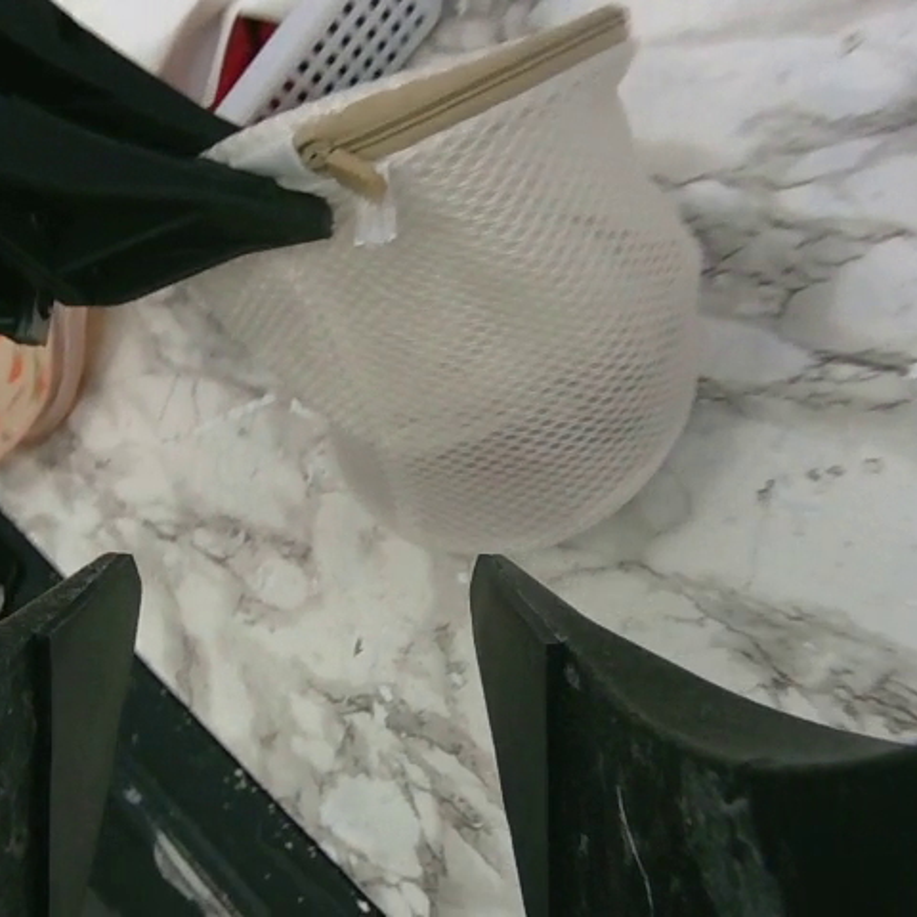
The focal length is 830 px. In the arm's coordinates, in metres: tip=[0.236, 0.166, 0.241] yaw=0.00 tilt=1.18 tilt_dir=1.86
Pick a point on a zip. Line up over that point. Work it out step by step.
Zip: at (341, 144)
Spot straight below the gripper: (636, 603)
Gap right in the picture ~ -0.011 m
Gap up in the picture ~ 0.105 m
Picture right, in the arm's axes = (cos(yaw), sin(yaw)) = (cos(0.00), sin(0.00)) = (1.000, 0.000)
Picture up, in the arm's axes = (-sin(yaw), cos(yaw)) = (0.000, 1.000)
Move = gap right * picture right + gap up * picture up = -0.011 * (1.000, 0.000) + 0.105 * (0.000, 1.000) = (-0.011, 0.105) m
New position = tip + move = (0.236, 0.166) + (-0.011, 0.105) = (0.225, 0.271) m
Length of the move = sqrt((-0.011)**2 + 0.105**2) = 0.106 m
Lined up to begin with (within 0.02 m)? 0.106 >= 0.02, so no
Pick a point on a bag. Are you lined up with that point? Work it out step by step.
Bag: at (476, 325)
Spot straight below the gripper: (636, 603)
Gap right in the picture ~ -0.003 m
Gap up in the picture ~ 0.075 m
Picture right, in the arm's axes = (cos(yaw), sin(yaw)) = (cos(0.00), sin(0.00)) = (1.000, 0.000)
Picture up, in the arm's axes = (-sin(yaw), cos(yaw)) = (0.000, 1.000)
Move = gap right * picture right + gap up * picture up = -0.003 * (1.000, 0.000) + 0.075 * (0.000, 1.000) = (-0.003, 0.075) m
New position = tip + move = (0.236, 0.166) + (-0.003, 0.075) = (0.233, 0.241) m
Length of the move = sqrt((-0.003)**2 + 0.075**2) = 0.075 m
Lined up (within 0.02 m)? 0.075 >= 0.02, so no
